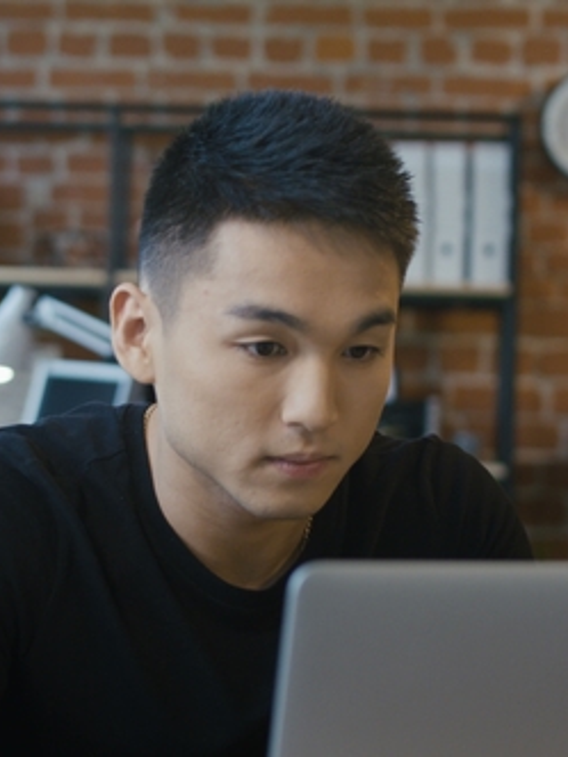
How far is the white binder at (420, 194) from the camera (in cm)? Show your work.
Opposite edges: (410, 140), (418, 285)
True size ≈ 36.3 cm
Apparent size = √((418 − 410)² + (285 − 140)²) = 145 px
Focal length ≈ 1440 px
Distance = focal length × true size ÷ apparent size = 1440 × 36.3 ÷ 145 = 360.5 cm
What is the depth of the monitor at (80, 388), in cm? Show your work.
Opposite edges: (25, 403), (132, 380)
True size ≈ 20.0 cm
Apparent size = √((132 − 25)² + (403 − 380)²) = 109 px
Distance = focal length × true size ÷ apparent size = 1440 × 20.0 ÷ 109 = 264.2 cm
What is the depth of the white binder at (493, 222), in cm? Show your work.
Opposite edges: (492, 141), (491, 286)
True size ≈ 36.7 cm
Apparent size = √((492 − 491)² + (286 − 141)²) = 145 px
Distance = focal length × true size ÷ apparent size = 1440 × 36.7 ÷ 145 = 364.5 cm
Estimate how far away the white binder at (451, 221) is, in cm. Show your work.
Opposite edges: (448, 142), (448, 285)
True size ≈ 36.1 cm
Apparent size = 285 − 142 = 143 px
Distance = focal length × true size ÷ apparent size = 1440 × 36.1 ÷ 143 = 363.5 cm
